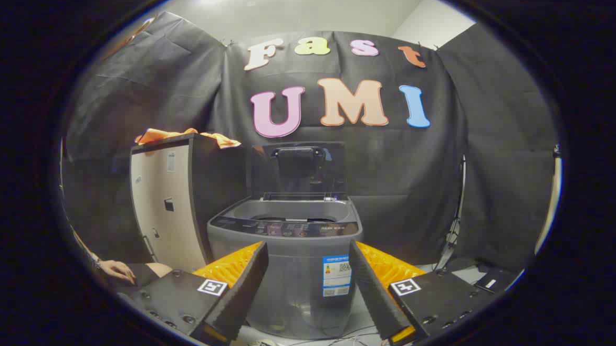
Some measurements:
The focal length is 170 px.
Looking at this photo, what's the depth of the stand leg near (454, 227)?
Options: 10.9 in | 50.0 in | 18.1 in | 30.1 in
30.1 in
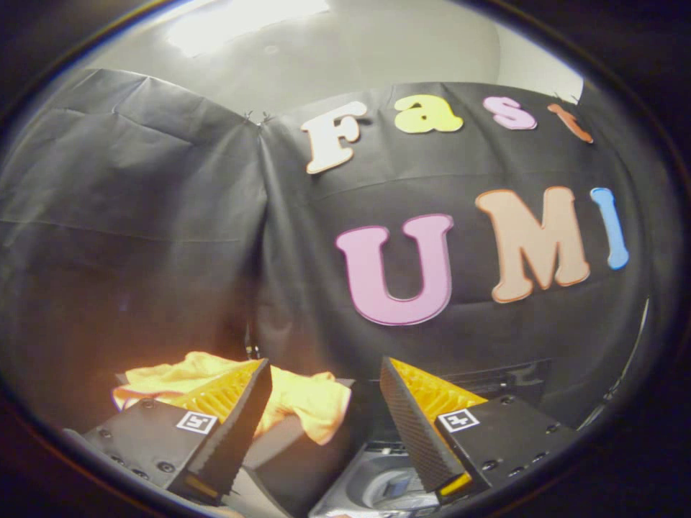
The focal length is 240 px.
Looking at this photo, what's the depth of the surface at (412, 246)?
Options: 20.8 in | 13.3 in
20.8 in
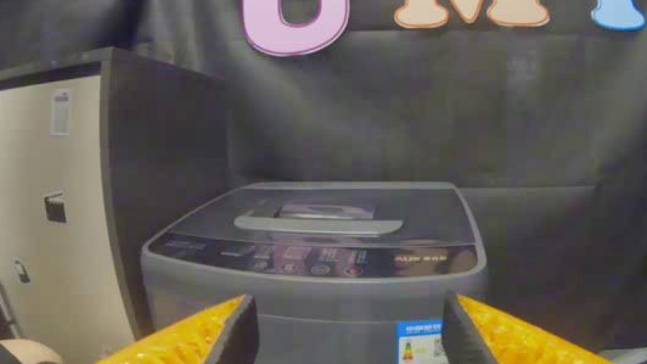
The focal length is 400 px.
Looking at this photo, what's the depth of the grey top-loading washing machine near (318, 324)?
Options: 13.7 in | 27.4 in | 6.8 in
13.7 in
